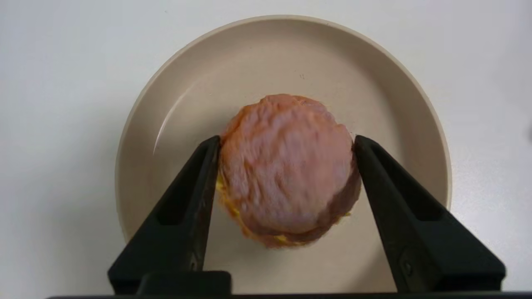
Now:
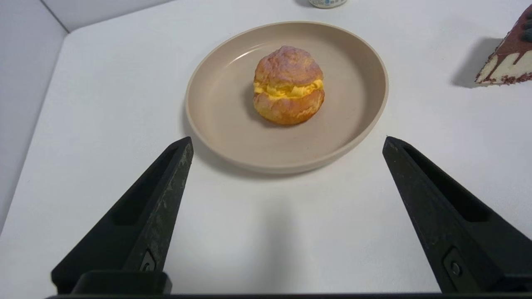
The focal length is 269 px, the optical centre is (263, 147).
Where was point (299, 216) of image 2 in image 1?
out of view
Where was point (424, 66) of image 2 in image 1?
[485, 103]
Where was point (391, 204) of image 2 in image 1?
out of view
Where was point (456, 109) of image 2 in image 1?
[526, 189]
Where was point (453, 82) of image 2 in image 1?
[525, 136]
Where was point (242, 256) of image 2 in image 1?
out of view
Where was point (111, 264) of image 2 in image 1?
on the gripper
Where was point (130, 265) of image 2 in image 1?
on the gripper
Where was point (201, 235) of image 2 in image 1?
out of view
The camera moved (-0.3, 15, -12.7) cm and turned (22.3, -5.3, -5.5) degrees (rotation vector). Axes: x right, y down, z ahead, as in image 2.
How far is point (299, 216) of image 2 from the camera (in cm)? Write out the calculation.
Match in image 1: out of view, so can't triangulate
Estimated depth ≈ 23.0 cm
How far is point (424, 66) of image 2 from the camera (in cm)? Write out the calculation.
Match in image 1: (485, 103)
Lens distortion: small
Corrected for the turn = (485, 103) rotated by (-22.3, 5.3, 5.5) degrees = (536, 236)
Shift in y = 236 - 66 = 170 px
Pixels from centre = 236 - 147 = 89 px
Depth = (focal length × move down - pixels from centre × move ahead) / shift = (269 × 15 - 89 × (-12.7)) / 170 = (4035 - (-1130.3)) / 170 = 5165.3 / 170 = 30.4 cm
